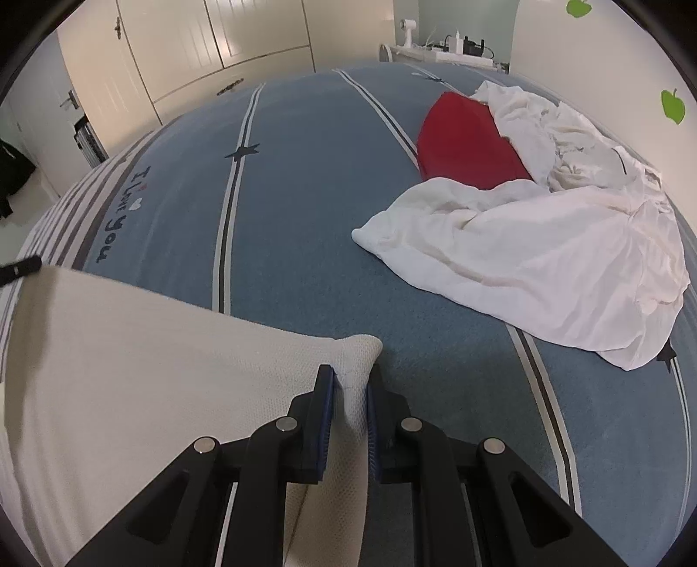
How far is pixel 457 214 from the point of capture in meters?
0.15

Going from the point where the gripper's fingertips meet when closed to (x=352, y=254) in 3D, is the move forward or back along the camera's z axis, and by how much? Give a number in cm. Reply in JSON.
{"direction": "forward", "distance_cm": 3.5}

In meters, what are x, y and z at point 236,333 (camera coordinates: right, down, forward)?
(-0.058, 0.018, 0.133)

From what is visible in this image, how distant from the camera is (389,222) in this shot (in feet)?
0.53

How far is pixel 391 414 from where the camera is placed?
0.08 metres

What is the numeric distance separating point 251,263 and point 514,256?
16.3 centimetres

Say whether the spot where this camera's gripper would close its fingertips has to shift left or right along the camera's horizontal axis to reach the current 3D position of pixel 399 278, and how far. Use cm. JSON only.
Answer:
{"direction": "right", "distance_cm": 2.8}

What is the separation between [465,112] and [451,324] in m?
0.25

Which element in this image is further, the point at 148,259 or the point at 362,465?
the point at 148,259

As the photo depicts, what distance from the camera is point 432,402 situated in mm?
118

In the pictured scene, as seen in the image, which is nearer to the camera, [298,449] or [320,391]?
[298,449]

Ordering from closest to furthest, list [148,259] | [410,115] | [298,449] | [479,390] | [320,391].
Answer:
[298,449] < [320,391] < [479,390] < [148,259] < [410,115]

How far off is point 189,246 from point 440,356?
198mm

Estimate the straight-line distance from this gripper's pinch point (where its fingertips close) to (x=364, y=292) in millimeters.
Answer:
47

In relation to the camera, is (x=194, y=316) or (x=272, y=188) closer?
(x=194, y=316)

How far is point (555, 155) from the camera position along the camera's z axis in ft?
0.58

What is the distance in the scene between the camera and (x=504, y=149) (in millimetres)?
188

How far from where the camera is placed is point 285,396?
114mm

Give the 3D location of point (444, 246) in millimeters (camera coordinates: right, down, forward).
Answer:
(54, -29, 142)

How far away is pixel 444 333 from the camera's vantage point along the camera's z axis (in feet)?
0.44

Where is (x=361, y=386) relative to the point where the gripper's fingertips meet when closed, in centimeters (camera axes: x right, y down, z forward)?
(0.5, -0.2, -2.6)

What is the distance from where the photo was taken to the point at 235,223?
19.2 cm

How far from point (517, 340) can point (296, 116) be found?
13.30 inches

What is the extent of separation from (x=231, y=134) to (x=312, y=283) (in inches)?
10.89

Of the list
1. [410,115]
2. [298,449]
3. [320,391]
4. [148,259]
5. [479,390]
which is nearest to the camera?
[298,449]

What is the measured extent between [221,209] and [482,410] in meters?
0.24

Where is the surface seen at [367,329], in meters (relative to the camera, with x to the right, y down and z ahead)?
(0.010, 0.015, 0.140)
